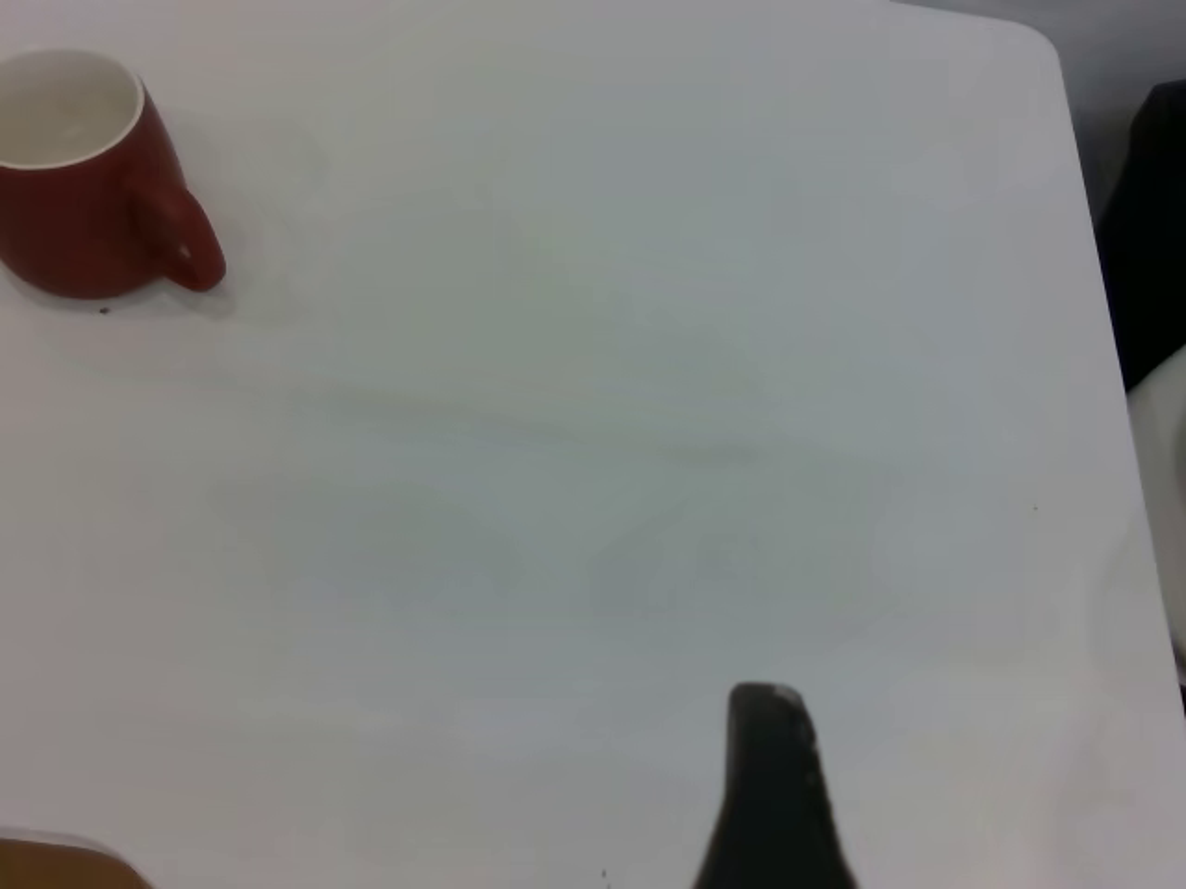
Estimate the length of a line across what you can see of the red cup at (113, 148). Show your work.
Physical size ≈ 10.9 cm
Edge pixels: (113, 60), (113, 295)
Size in pixels = 295 − 60 = 235 px
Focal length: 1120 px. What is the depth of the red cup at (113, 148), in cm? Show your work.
Depth = focal length × physical size / size in pixels = 1120 × 10.9 / 235 = 51.9 cm
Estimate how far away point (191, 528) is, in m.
0.504
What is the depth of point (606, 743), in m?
0.468
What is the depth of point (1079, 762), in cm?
48.1
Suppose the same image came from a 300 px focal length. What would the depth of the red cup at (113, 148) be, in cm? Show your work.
Depth = focal length × physical size / size in pixels = 300 × 10.9 / 235 = 13.9 cm
